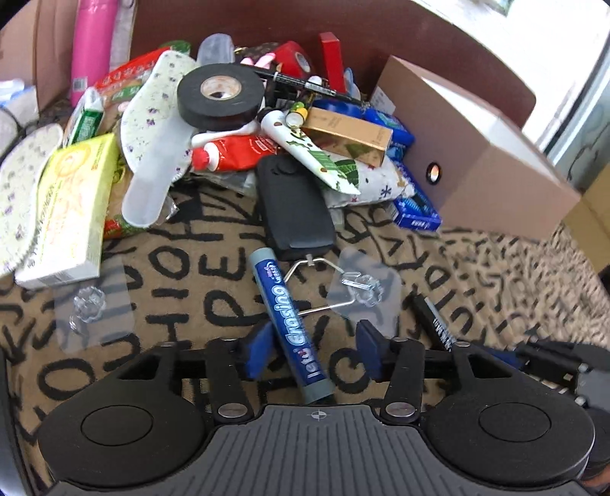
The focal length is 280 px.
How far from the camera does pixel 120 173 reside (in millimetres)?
174

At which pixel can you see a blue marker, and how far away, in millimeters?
[286, 306], 158 millimeters

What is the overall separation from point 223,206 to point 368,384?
0.543 ft

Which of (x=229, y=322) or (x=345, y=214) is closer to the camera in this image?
(x=229, y=322)

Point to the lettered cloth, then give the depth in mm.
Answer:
(190, 266), 173 mm

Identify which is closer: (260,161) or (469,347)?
(469,347)

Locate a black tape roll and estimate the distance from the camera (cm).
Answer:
(220, 93), 20.4 cm

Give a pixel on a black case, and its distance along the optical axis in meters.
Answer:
(293, 206), 0.200 meters

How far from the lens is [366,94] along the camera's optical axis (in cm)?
44.0

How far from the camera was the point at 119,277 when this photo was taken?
14.8cm

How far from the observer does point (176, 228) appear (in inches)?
7.33

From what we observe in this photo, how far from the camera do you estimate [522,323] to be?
0.805ft

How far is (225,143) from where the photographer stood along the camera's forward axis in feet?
0.67

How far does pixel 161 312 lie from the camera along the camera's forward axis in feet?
0.49

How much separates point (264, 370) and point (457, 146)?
270 mm

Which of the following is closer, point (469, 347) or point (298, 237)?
point (469, 347)

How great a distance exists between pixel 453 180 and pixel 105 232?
0.31 m

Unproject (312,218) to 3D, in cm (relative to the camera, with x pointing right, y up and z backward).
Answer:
(-0.3, 2.9, -20.1)

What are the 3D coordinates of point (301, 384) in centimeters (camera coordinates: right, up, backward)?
(-0.7, -6.3, -13.4)

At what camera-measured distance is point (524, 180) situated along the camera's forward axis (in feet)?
0.84

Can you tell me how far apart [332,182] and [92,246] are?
0.17 metres
